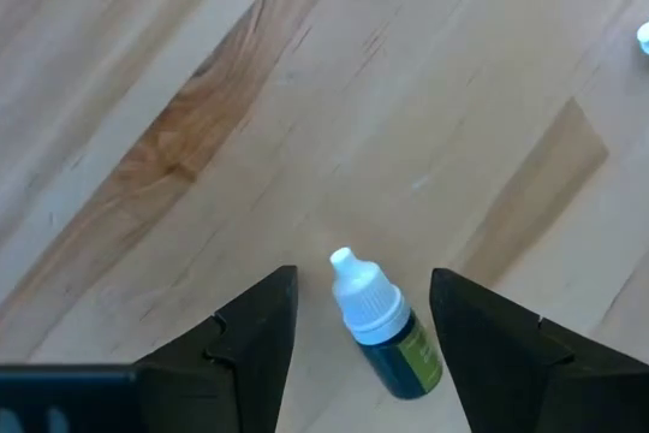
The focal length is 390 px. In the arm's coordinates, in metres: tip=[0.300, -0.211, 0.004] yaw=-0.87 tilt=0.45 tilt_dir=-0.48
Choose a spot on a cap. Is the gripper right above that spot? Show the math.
Cap: pixel (373, 304)
Where the gripper would land: (370, 288)
Gap right in the picture ~ -0.005 m
Gap up in the picture ~ 0.000 m
Picture right, in the arm's axes = (cos(yaw), sin(yaw)) = (cos(-0.87), sin(-0.87)) = (0.645, -0.764)
Picture up, in the arm's axes = (-sin(yaw), cos(yaw)) = (0.764, 0.645)
Move = gap right * picture right + gap up * picture up = -0.005 * (0.645, -0.764) + 0.000 * (0.764, 0.645) = (-0.003, 0.004) m
New position = tip + move = (0.300, -0.211) + (-0.003, 0.004) = (0.297, -0.207) m
Distance to move = sqrt((-0.003)**2 + 0.004**2) = 0.005 m
Lined up (within 0.02 m)? 0.005 < 0.02, so yes
